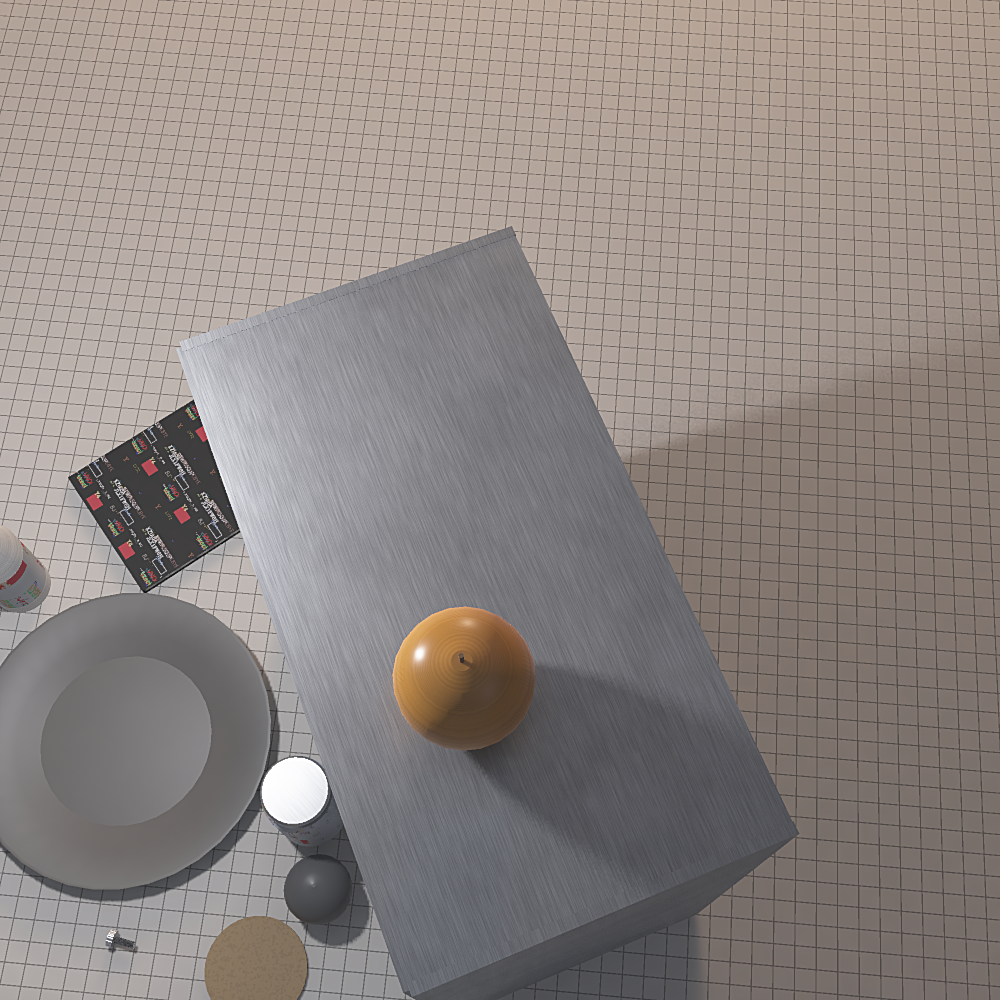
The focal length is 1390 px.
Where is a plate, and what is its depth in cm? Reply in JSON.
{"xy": [127, 740], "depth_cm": 122.7}
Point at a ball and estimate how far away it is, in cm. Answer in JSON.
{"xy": [318, 889], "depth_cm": 112.7}
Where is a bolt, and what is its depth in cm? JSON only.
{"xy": [118, 940], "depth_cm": 115.9}
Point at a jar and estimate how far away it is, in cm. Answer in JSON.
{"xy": [300, 801], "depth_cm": 110.8}
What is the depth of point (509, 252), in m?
0.882
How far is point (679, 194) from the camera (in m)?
1.437
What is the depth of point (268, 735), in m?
1.211
